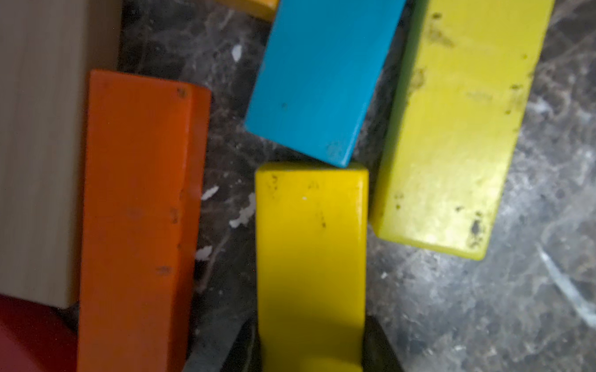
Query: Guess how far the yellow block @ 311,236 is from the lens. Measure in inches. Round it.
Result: Roughly 3 in from the viewpoint.
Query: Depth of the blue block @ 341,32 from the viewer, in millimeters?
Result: That's 72 mm.
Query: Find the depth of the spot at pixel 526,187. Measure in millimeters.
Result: Depth: 88 mm.
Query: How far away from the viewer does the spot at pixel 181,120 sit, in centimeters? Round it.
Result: Roughly 8 cm.
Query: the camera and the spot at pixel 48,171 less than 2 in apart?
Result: no
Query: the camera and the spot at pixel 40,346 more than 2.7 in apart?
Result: yes
